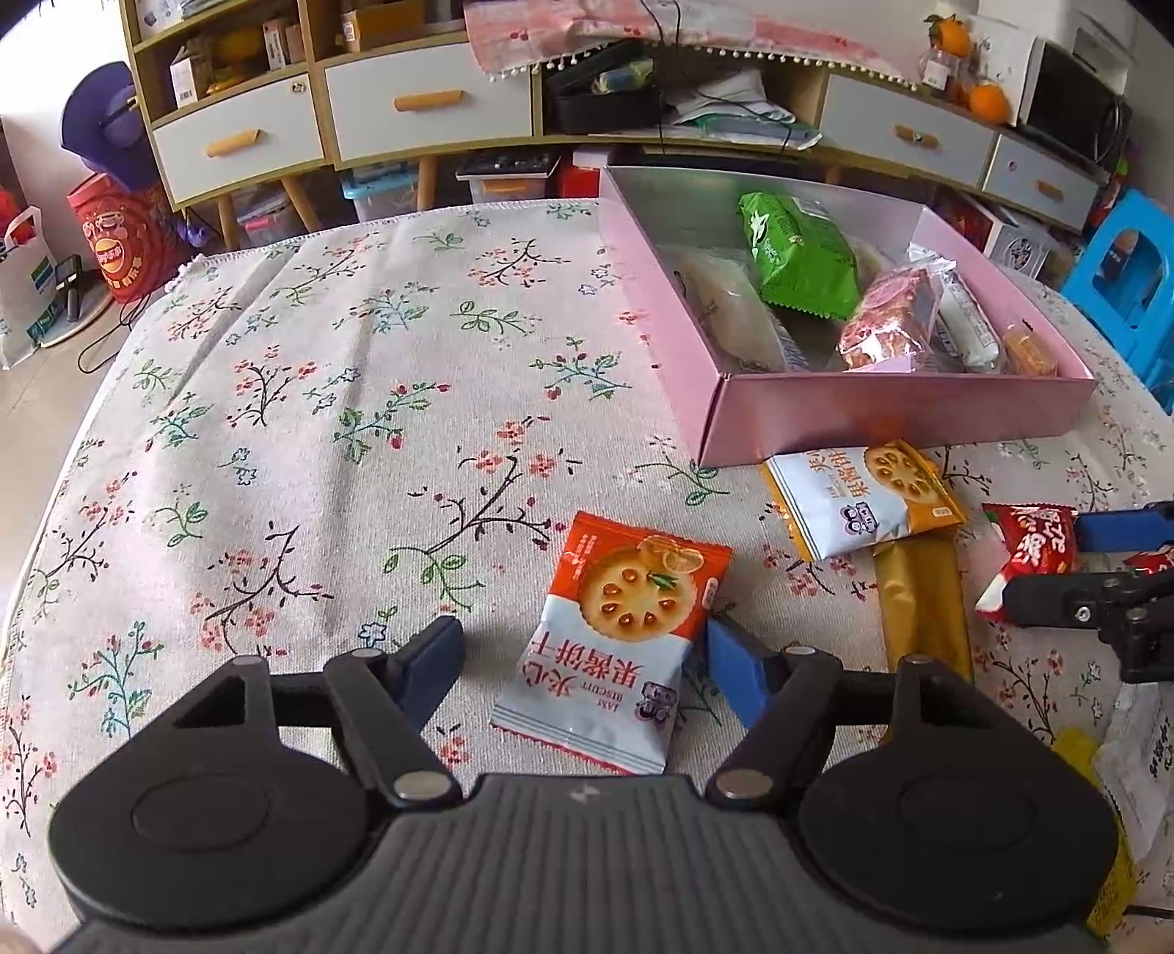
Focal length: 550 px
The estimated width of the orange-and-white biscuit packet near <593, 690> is 0.042 metres.
